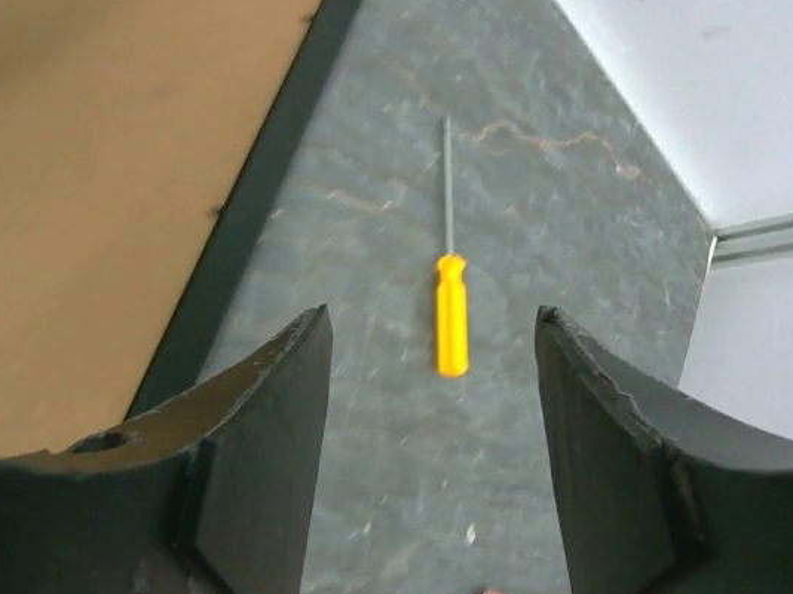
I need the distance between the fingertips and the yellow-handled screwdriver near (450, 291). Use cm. 22.1
